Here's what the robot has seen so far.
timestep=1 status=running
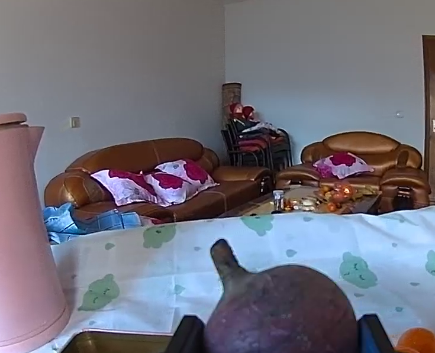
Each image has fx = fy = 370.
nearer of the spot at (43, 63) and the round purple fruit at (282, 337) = round purple fruit at (282, 337)
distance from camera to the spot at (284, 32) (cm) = 443
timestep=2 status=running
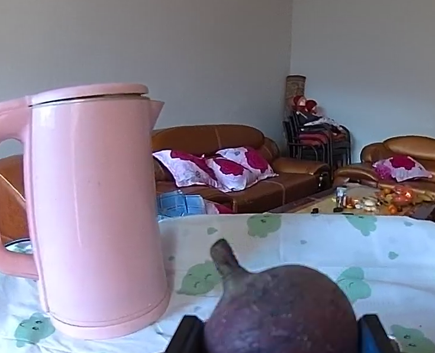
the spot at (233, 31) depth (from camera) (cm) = 379
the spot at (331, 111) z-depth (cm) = 447
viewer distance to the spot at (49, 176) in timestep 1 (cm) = 263
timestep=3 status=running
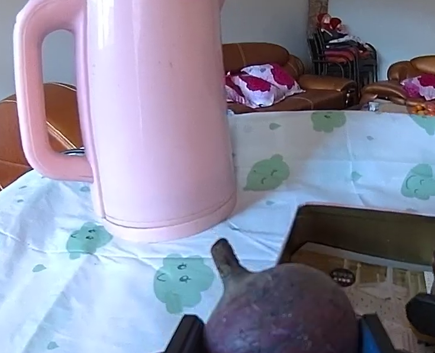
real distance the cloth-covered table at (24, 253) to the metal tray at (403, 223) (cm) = 32
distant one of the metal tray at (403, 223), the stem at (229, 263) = metal tray
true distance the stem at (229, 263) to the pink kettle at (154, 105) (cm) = 19
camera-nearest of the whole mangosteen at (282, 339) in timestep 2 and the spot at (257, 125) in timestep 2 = whole mangosteen at (282, 339) in timestep 2
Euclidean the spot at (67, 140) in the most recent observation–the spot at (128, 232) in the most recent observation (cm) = 90
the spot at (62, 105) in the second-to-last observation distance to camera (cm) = 28
